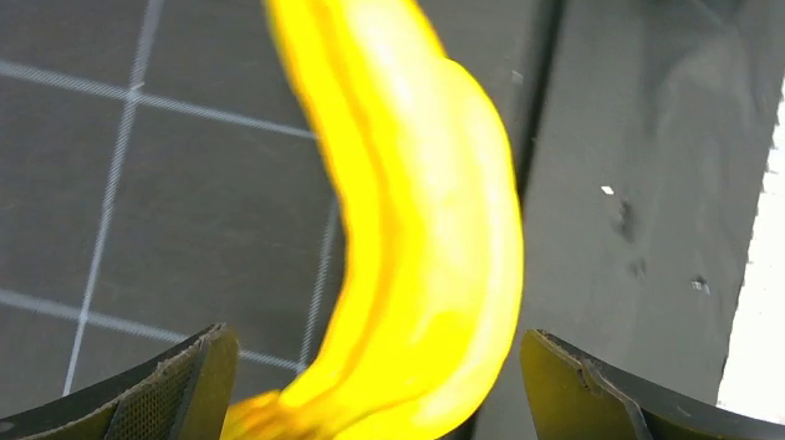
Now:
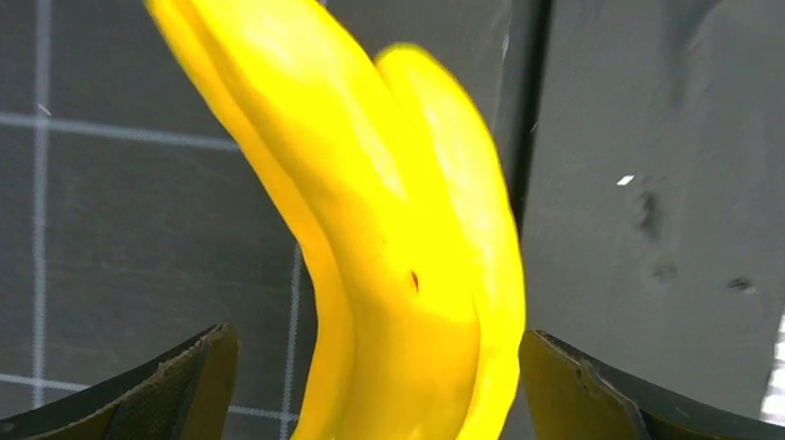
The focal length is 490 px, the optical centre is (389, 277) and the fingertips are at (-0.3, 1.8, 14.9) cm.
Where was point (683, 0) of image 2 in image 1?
[654, 61]
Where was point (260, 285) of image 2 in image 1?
[295, 247]
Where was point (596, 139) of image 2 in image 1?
[585, 156]
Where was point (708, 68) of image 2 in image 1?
[673, 111]
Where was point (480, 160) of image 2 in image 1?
[497, 148]
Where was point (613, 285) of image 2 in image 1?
[595, 275]
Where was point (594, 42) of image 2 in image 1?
[585, 84]
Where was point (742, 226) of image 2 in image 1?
[700, 235]
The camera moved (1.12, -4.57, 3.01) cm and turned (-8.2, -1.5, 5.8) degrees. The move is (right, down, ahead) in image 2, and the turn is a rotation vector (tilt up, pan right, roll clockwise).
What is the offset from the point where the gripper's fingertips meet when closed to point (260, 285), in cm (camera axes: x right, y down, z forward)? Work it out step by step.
Same point in image 1: (295, 247)
Lens distortion: small
Corrected for the turn = (295, 247) rotated by (8.2, 1.5, -5.8) degrees = (301, 185)
Parallax in y = 185 - 285 = -100 px
Pixels from centre = 185 - 277 = -92 px
Depth = (focal length × move down - pixels from centre × move ahead) / parallax = (490 × (-4.57) - (-92) × 3.01) / (-100) = (-2239.3 - (-276.92)) / (-100) = -1962.38 / (-100) = 19.6 cm
Right of the camera = (x - centre x) × depth / focal length = (260 - 389) × 19.6 / 490 = -5.2 cm
Down from the camera = (y - centre y) × depth / focal length = (285 - 277) × 19.6 / 490 = 0.3 cm
Offset = (right, down, depth) - fingertips = (-5.2, 0.3, 19.6) - (-0.3, 1.8, 14.9) = (-4.9, -1.5, 4.7) cm
Between the fingers? no
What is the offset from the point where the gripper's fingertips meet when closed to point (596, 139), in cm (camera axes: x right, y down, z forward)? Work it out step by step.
Same point in image 1: (585, 156)
Lens distortion: small
Corrected for the turn = (585, 156) rotated by (8.2, 1.5, -5.8) degrees = (593, 55)
Parallax in y = 55 - 139 = -84 px
Pixels from centre = 55 - 277 = -222 px
Depth = (focal length × move down - pixels from centre × move ahead) / parallax = (490 × (-4.57) - (-222) × 3.01) / (-84) = (-2239.3 - (-668.22)) / (-84) = -1571.08 / (-84) = 18.7 cm
Right of the camera = (x - centre x) × depth / focal length = (596 - 389) × 18.7 / 490 = 7.9 cm
Down from the camera = (y - centre y) × depth / focal length = (139 - 277) × 18.7 / 490 = -5.3 cm
Offset = (right, down, depth) - fingertips = (7.9, -5.3, 18.7) - (-0.3, 1.8, 14.9) = (8.2, -7.1, 3.8) cm
Between the fingers? no
